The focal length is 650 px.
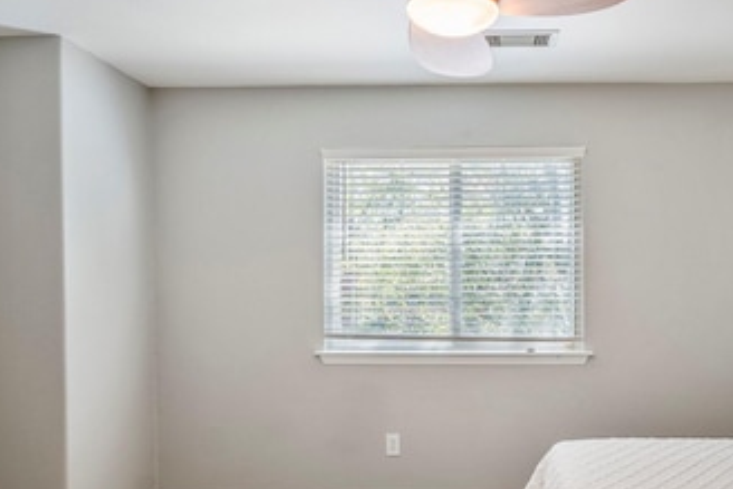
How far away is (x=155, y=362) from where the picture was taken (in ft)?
13.2

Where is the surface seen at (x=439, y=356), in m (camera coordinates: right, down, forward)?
(0.43, 0.64, 3.66)

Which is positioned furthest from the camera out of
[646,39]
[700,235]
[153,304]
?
[153,304]

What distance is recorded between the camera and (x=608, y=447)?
259 cm

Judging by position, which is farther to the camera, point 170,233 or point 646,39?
point 170,233

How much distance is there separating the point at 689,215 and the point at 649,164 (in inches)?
14.6

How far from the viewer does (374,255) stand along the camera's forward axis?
3.80 m

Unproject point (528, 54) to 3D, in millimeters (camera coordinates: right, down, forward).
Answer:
(806, -929, 3159)

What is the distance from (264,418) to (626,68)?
2.79m

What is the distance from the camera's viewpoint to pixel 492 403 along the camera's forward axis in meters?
3.61

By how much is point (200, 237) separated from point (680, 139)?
111 inches

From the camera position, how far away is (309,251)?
12.7 ft

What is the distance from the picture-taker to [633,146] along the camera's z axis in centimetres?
353

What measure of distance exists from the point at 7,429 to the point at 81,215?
41.0 inches

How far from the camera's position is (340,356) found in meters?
3.77

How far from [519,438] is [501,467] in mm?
195

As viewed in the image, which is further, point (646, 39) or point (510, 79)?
point (510, 79)

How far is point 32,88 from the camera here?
3371mm

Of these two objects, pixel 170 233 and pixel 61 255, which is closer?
pixel 61 255

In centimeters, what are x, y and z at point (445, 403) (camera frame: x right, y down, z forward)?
(47, 91, 367)

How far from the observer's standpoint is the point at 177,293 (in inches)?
158

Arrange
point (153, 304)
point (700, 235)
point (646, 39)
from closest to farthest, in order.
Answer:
point (646, 39) < point (700, 235) < point (153, 304)

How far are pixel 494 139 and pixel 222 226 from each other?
165 cm
